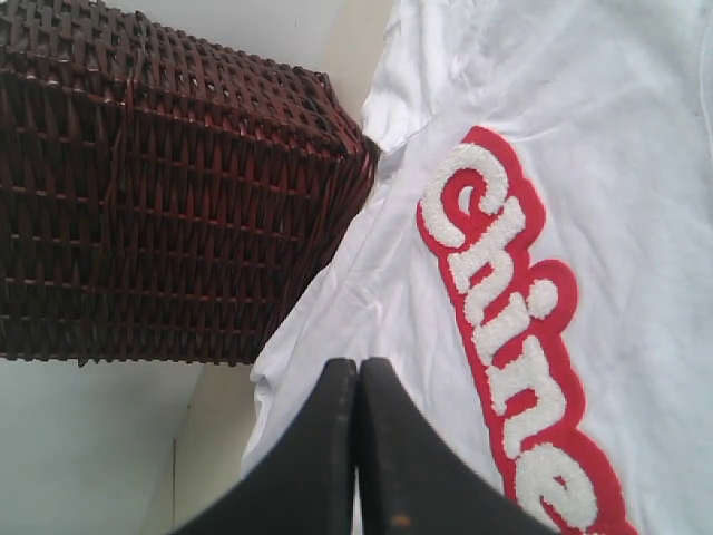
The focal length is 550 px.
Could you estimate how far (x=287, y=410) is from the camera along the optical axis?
19.49 inches

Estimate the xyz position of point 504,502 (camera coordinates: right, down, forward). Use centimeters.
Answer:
(1.8, 3.1, 6.8)

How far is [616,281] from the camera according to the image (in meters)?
0.24

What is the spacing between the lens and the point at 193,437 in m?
0.82

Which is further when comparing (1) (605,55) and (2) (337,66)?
(2) (337,66)

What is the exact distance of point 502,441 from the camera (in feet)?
0.93

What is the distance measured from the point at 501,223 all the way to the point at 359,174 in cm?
19.4

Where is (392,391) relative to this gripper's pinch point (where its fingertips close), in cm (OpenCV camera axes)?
(0.5, -0.8, -2.1)

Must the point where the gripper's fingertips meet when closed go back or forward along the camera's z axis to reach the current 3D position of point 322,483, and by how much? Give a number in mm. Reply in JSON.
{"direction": "back", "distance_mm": 49}

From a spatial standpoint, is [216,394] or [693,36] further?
[216,394]

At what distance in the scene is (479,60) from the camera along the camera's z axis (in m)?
0.35

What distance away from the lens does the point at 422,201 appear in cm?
38.4

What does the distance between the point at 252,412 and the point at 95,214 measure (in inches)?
11.11

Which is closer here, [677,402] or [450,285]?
[677,402]

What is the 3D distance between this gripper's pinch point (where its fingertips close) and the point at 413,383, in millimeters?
252

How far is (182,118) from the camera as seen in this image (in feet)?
1.37

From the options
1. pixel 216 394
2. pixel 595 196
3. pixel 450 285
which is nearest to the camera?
pixel 595 196

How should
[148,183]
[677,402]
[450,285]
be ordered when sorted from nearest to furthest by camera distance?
[677,402] < [450,285] < [148,183]

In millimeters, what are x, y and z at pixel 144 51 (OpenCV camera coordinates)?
(-174, -164, 459)

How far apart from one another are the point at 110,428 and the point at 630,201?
81.0cm

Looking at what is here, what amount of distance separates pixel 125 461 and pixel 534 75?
2.792 ft

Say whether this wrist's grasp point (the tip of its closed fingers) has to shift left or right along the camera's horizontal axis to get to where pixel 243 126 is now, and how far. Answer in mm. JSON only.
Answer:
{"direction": "left", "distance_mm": 91}

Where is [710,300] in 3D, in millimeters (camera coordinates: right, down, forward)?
(131, 19, 205)

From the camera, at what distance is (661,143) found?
0.23 meters

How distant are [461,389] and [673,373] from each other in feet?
0.41

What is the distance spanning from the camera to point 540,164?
0.953 feet

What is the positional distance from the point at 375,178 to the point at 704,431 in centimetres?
31.5
